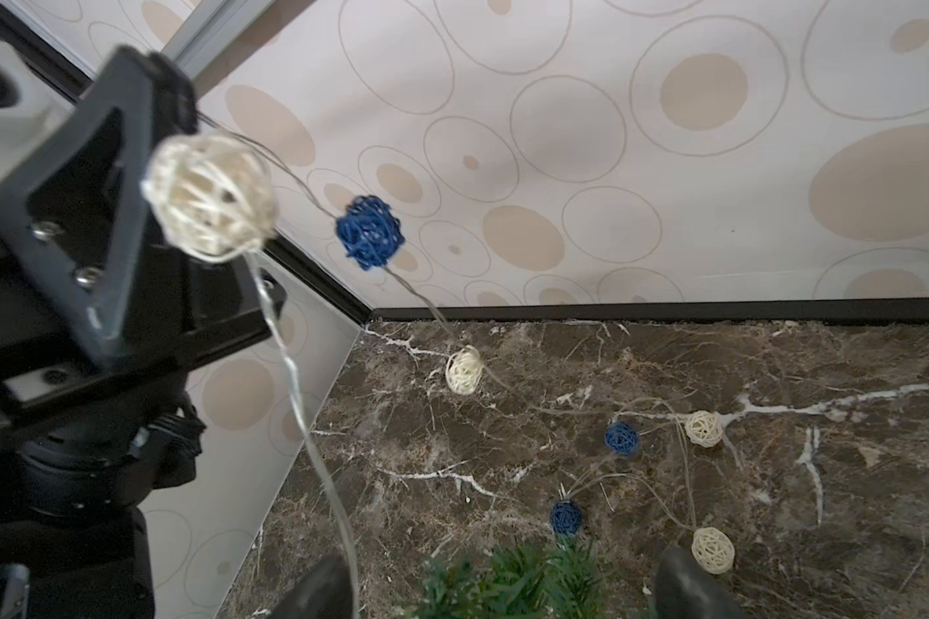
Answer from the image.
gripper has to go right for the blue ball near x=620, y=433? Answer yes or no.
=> yes
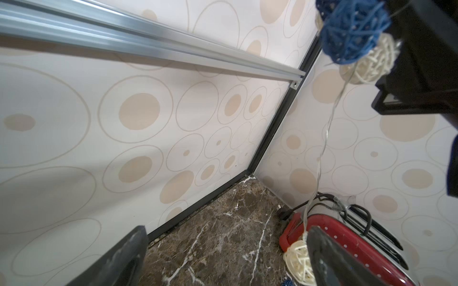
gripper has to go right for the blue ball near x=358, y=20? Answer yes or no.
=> yes
